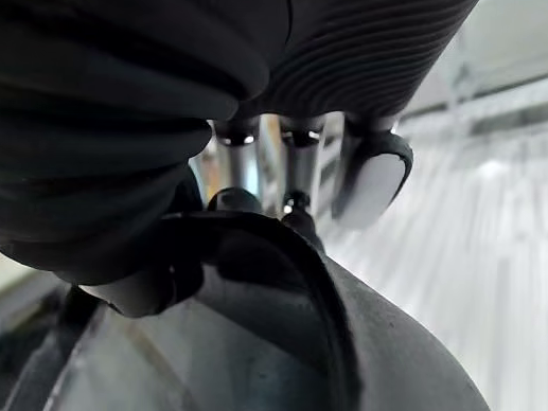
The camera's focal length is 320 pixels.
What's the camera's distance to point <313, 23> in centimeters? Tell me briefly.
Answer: Roughly 6.8 centimetres.
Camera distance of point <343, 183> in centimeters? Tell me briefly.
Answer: Depth: 11.9 centimetres.
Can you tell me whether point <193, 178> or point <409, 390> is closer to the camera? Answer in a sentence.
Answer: That's point <409, 390>.
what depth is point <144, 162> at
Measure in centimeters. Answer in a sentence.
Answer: I'd say 6.2 centimetres.
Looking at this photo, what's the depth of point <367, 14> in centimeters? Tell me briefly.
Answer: Approximately 6.8 centimetres.
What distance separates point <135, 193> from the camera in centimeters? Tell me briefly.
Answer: Approximately 6.4 centimetres.
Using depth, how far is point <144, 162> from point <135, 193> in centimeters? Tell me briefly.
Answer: Looks like 0.7 centimetres.
